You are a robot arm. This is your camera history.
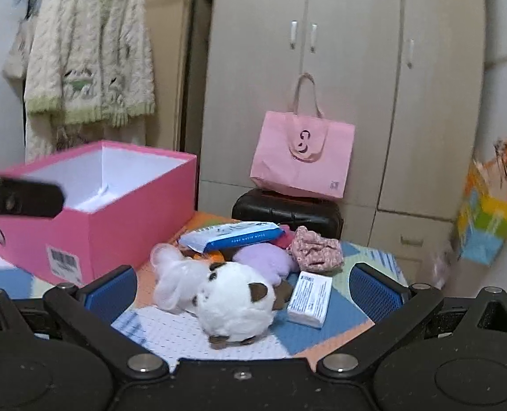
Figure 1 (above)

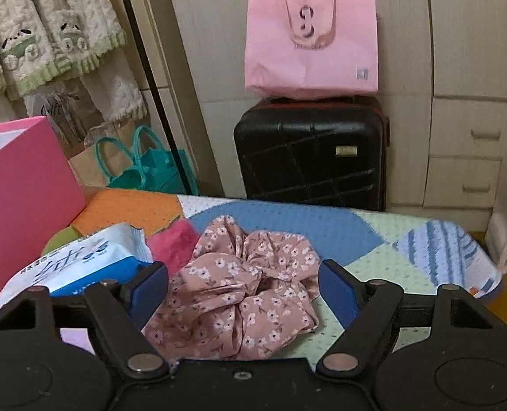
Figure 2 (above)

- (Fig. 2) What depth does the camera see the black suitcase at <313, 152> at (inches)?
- Its depth is about 28.7 inches.
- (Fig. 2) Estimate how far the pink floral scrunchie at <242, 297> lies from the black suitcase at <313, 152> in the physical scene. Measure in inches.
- About 24.0 inches, straight-line.
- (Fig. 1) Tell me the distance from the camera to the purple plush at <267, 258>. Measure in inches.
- It's roughly 16.2 inches from the lens.
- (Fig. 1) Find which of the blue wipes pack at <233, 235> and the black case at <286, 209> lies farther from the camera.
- Probably the black case.
